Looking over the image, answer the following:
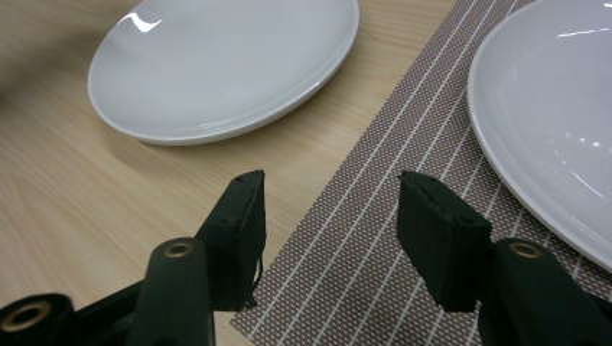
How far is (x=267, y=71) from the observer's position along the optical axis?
0.229 metres

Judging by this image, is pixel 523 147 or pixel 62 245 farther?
pixel 62 245

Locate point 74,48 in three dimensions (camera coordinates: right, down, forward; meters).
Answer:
(-0.224, -0.121, 0.302)

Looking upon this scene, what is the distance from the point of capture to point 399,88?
7.92 inches

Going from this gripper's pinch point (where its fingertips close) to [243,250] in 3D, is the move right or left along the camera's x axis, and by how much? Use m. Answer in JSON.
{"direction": "left", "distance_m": 0.023}

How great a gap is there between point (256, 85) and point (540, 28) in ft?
0.616

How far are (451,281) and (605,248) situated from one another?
0.318 feet

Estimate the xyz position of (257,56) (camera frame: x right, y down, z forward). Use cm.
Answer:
(-3.7, -8.9, 23.9)

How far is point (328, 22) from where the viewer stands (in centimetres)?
23.3

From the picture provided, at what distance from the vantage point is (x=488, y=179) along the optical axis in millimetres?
159

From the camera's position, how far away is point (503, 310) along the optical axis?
0.201 ft

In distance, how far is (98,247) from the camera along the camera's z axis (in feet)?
0.590

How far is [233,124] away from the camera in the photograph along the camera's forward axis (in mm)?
179

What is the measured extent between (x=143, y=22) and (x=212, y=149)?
15.8 cm

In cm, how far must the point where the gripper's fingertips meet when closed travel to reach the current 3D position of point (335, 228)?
5.2

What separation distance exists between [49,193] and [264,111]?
158 mm

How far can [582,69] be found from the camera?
18.4cm

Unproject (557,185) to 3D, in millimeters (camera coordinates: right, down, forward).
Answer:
(123, 6, 151)

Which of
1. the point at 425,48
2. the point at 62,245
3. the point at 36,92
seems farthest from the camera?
the point at 36,92

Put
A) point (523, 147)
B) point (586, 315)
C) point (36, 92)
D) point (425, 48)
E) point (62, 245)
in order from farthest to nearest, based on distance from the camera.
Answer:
1. point (36, 92)
2. point (425, 48)
3. point (62, 245)
4. point (523, 147)
5. point (586, 315)

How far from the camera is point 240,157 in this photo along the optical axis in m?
0.195

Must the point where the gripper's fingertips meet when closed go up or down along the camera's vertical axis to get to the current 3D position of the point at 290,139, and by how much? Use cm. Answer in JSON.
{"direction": "up", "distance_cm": 2.7}

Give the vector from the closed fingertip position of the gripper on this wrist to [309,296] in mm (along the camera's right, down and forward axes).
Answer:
(-7, 51, 32)

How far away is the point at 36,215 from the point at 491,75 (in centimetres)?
29.3

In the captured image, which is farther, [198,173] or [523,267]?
[198,173]

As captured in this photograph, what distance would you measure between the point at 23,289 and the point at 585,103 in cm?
32.8

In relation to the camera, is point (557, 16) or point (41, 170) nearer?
point (557, 16)
